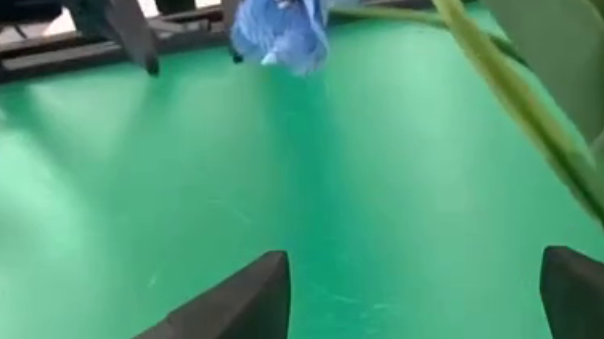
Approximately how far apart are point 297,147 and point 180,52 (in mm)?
268

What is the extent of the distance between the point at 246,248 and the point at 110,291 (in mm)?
106

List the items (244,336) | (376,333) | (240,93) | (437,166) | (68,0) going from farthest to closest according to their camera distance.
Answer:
(240,93) → (437,166) → (376,333) → (68,0) → (244,336)

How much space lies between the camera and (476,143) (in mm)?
417

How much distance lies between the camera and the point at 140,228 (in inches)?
17.62

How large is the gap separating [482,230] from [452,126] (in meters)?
0.118

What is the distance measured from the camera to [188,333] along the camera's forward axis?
72 mm

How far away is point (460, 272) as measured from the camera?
0.334 m

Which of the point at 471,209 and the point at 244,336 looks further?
the point at 471,209

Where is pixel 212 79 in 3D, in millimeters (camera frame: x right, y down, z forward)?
(-97, -99, 599)

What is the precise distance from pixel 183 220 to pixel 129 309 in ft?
0.275

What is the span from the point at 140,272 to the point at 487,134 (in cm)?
29.5

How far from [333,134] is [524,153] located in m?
0.166

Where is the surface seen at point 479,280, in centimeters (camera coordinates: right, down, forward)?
(11.5, 7.2, 32.6)

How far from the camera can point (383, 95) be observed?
0.497 m

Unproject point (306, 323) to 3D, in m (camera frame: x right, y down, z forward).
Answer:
(0.003, 0.100, 0.338)

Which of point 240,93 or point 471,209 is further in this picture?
point 240,93

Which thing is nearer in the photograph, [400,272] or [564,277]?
[564,277]

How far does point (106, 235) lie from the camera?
45.2 centimetres

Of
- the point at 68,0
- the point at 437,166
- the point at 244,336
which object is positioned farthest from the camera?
the point at 437,166

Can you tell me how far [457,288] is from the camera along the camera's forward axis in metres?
0.326

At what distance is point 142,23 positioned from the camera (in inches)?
9.19

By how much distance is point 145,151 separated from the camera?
20.75 inches
